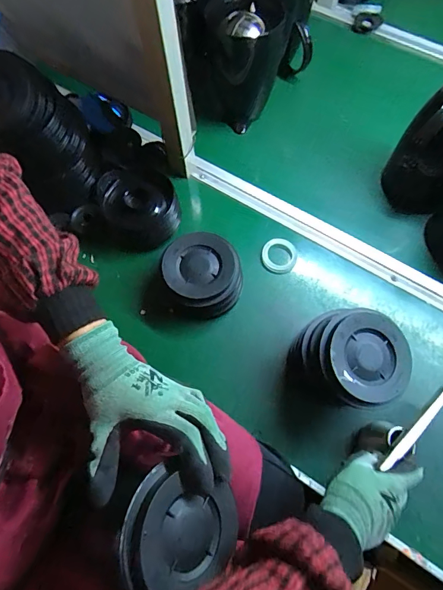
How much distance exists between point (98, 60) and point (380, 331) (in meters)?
0.61

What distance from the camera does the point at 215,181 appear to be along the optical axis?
2.293 feet

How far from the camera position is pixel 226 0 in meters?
0.62

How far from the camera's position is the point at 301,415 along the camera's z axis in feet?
1.80

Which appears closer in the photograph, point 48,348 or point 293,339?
point 48,348

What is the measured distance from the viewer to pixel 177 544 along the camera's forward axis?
1.078 feet

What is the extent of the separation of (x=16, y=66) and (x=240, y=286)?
1.376 feet

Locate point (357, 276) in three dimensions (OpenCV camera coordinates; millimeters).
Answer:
(217, -29, 614)

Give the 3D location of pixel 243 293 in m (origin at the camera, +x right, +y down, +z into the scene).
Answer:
(0.036, -0.002, 0.615)

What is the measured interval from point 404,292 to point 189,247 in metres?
0.34

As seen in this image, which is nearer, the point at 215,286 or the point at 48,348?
the point at 48,348

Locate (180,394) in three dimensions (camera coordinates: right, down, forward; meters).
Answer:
(-0.040, 0.097, 0.375)

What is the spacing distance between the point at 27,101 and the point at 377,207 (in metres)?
0.57

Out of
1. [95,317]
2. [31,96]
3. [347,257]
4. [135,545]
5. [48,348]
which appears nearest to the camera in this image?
[135,545]

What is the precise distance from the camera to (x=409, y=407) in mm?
530

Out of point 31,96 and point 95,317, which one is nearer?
point 95,317

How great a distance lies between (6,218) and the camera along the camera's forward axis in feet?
1.16

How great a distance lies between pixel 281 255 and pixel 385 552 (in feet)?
1.41

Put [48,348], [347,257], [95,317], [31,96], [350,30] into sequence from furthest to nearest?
[350,30], [347,257], [31,96], [48,348], [95,317]

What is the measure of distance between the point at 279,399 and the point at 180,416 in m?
0.25

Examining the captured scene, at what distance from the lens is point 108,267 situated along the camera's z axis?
62.2 cm

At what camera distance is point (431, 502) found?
490mm

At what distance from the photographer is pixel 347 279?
0.61m
